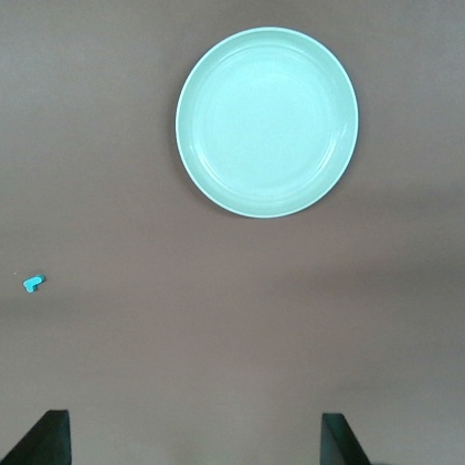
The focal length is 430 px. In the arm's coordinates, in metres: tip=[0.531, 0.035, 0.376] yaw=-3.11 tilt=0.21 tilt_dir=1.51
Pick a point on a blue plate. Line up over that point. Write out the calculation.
Blue plate: at (267, 107)
Spot straight below the gripper: (221, 217)
Gap right in the picture ≈ 0.054 m
Gap up in the picture ≈ 0.126 m
Picture right, in the arm's axes = (cos(yaw), sin(yaw)) = (cos(-3.11), sin(-3.11)) = (-1.000, -0.032)
Picture up, in the arm's axes = (-sin(yaw), cos(yaw)) = (0.032, -1.000)
Move = gap right × picture right + gap up × picture up = 0.054 × (-1.000, -0.032) + 0.126 × (0.032, -1.000) = (-0.050, -0.128) m
New position = tip + move = (0.531, 0.035) + (-0.050, -0.128) = (0.481, -0.093) m
Length of the move = √((-0.050)² + (-0.128)²) = 0.137 m
Lined up before moving (within 0.02 m)? 0.137 ≥ 0.02, so no
